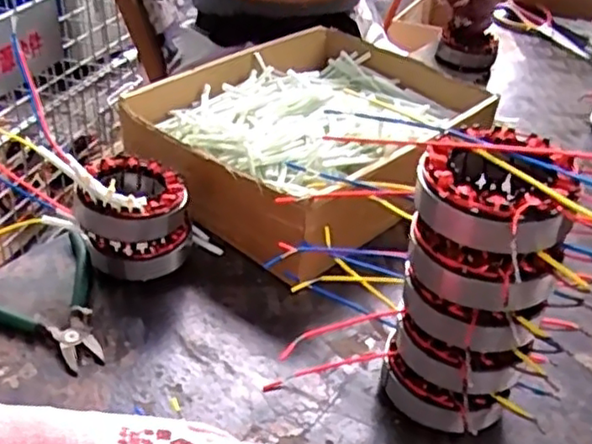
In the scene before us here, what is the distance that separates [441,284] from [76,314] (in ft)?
0.936

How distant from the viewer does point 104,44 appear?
1365mm

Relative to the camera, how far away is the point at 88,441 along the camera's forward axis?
0.320 metres

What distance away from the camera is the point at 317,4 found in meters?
1.029

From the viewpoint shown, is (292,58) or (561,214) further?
(292,58)

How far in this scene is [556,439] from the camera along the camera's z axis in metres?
0.461

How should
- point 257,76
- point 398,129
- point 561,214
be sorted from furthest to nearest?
point 257,76, point 398,129, point 561,214

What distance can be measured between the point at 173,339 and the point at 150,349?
19 mm

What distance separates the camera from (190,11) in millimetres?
1219

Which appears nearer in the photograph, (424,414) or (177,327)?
(424,414)

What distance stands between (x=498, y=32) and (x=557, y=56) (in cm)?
9.9

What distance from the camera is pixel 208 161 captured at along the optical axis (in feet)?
1.811

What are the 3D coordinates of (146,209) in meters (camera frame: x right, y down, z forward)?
(-0.113, -0.009, 0.504)

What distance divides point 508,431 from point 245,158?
0.953ft

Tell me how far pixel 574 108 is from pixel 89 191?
0.663 meters

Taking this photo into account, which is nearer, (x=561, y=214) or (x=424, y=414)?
(x=561, y=214)

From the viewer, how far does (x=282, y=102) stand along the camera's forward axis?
25.73 inches

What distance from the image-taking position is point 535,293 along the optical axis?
1.262ft

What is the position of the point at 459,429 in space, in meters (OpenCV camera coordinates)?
(0.106, 0.135, 0.443)

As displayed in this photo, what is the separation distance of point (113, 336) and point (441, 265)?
0.257 meters

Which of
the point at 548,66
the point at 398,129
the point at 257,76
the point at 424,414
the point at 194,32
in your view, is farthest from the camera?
the point at 194,32

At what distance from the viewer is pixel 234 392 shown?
18.66 inches

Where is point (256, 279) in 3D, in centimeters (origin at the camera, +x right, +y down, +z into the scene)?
(-3.4, 4.9, 56.7)
